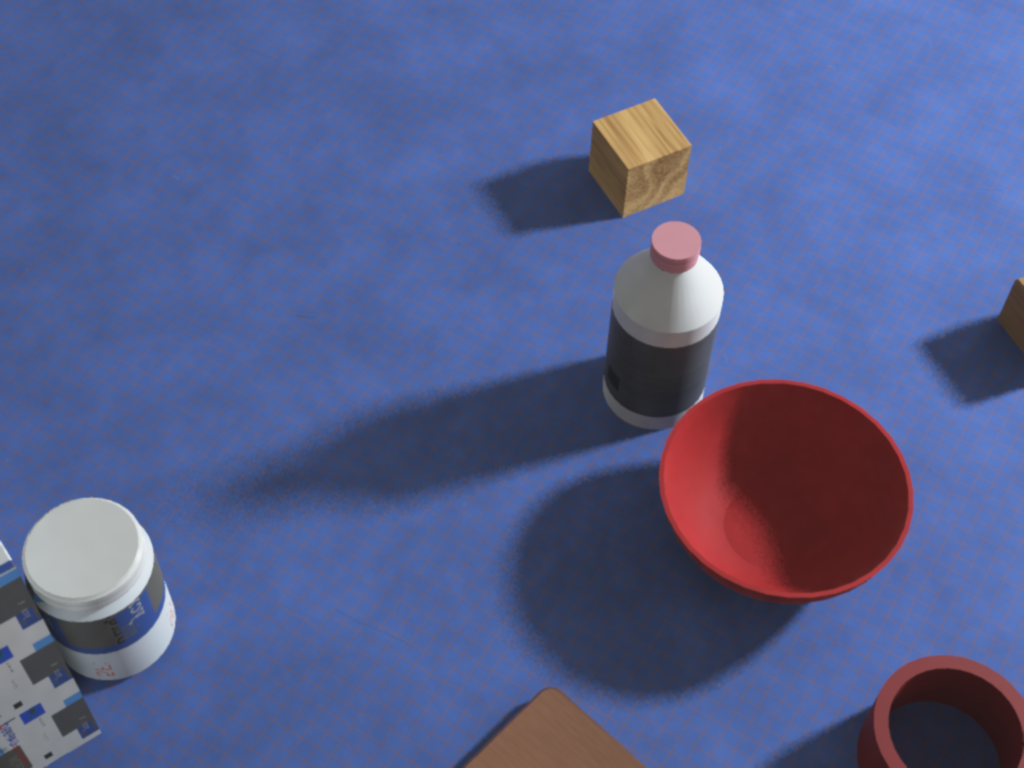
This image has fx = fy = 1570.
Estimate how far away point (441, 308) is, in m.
1.111
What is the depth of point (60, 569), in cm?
87.2
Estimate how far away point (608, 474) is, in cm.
103.6
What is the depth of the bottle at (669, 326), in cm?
98.3
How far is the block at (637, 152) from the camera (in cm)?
115.8
